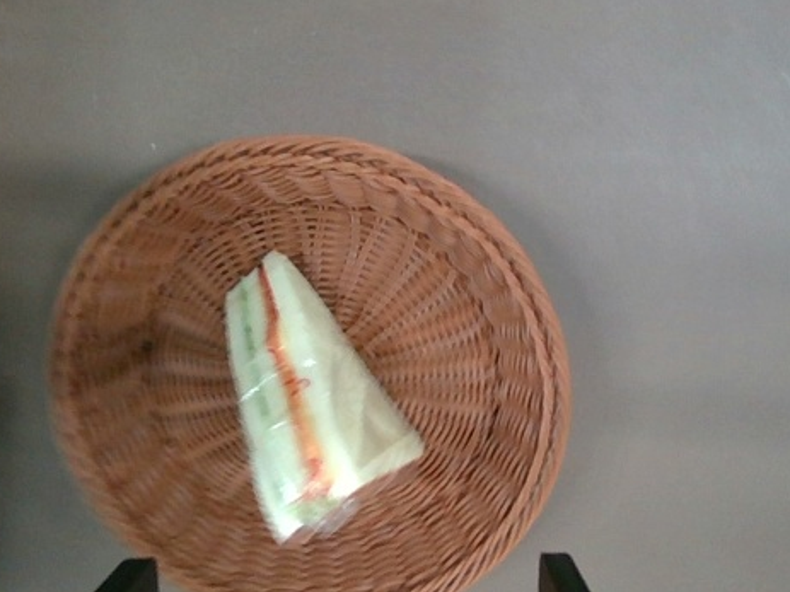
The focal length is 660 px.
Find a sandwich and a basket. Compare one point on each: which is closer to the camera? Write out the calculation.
Sandwich: at (302, 405), depth ~ 32.1 cm
Basket: at (463, 294), depth ~ 39.4 cm
Comparison: 32.1 < 39.4
Answer: sandwich
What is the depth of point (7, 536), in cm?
45.4
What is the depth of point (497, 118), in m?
0.385
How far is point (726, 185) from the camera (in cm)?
39.2
